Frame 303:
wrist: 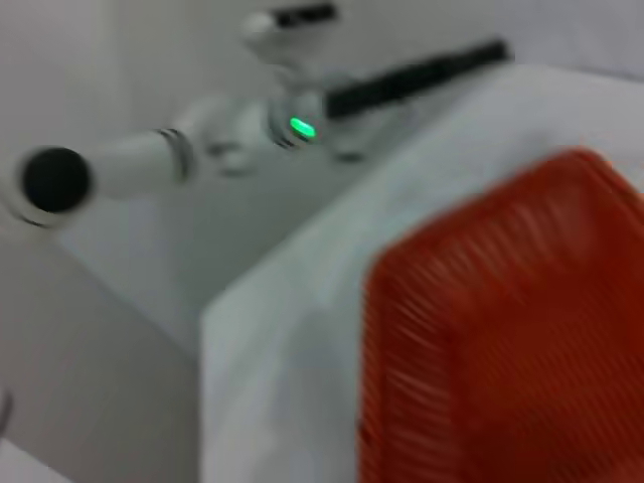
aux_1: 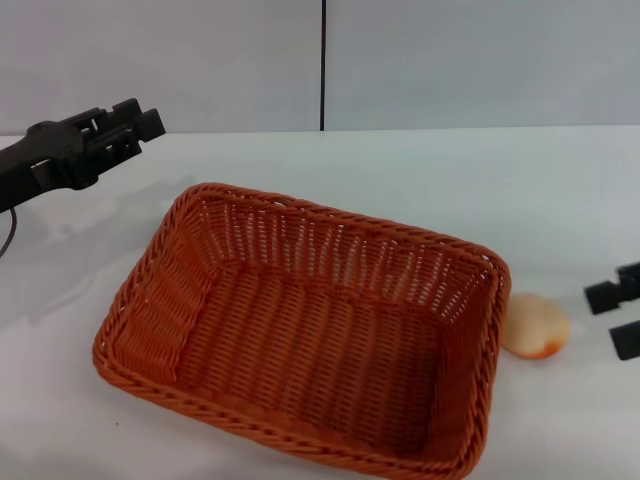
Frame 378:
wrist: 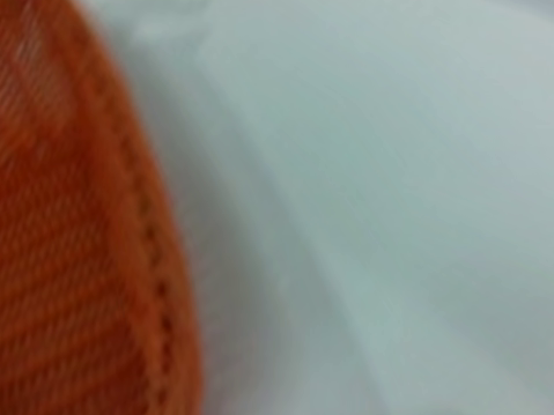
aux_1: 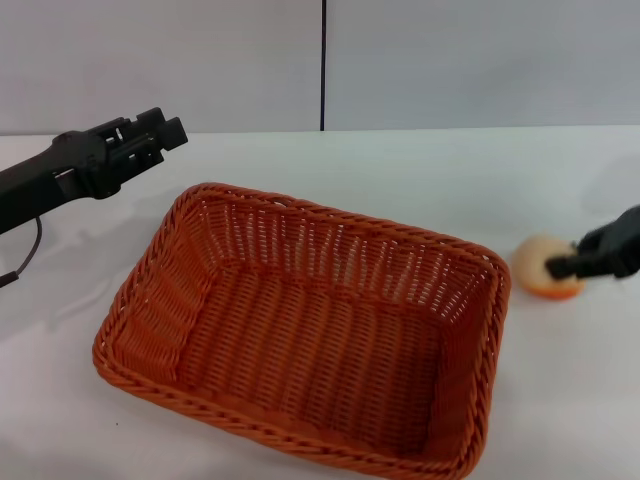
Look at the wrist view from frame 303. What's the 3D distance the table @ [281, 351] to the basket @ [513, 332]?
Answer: approx 12.2 inches
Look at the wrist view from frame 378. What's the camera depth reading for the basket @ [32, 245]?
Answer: Roughly 14.2 inches.
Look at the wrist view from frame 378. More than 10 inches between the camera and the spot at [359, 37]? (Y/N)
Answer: Y.
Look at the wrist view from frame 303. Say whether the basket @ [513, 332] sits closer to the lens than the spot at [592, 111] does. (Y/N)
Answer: Y.
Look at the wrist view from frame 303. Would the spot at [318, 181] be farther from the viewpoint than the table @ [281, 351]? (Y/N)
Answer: Y.
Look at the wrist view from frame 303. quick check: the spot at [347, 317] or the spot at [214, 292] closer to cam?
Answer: That would be the spot at [347, 317].
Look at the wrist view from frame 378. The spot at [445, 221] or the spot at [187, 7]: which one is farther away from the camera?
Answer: The spot at [187, 7] is deeper.
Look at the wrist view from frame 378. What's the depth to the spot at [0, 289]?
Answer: About 13.9 inches from the camera.
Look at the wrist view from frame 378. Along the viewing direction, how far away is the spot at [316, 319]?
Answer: The spot at [316, 319] sits about 11.3 inches away.
